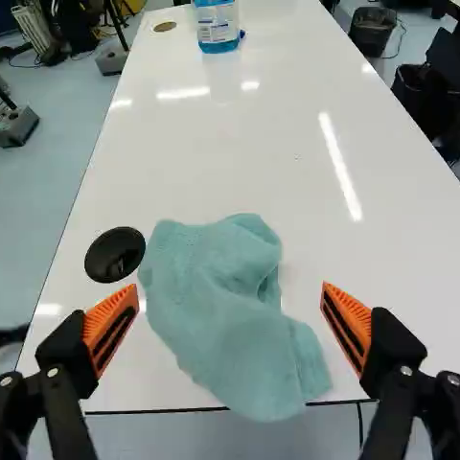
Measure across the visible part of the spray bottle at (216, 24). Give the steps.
Actual size ~ 10.4 cm
Opposite edges: (197, 27), (238, 22)
Size in the image = sqrt((238 - 197)**2 + (27 - 22)**2) = 41 px
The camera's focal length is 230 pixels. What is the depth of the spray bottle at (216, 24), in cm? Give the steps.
Depth = focal length * actual size / size in the image = 230 * 10.4 / 41 = 58.3 cm
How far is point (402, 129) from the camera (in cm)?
38.7
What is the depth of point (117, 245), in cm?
32.3
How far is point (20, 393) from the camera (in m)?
0.10
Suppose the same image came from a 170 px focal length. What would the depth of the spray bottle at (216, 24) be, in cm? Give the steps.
Depth = focal length * actual size / size in the image = 170 * 10.4 / 41 = 43.1 cm
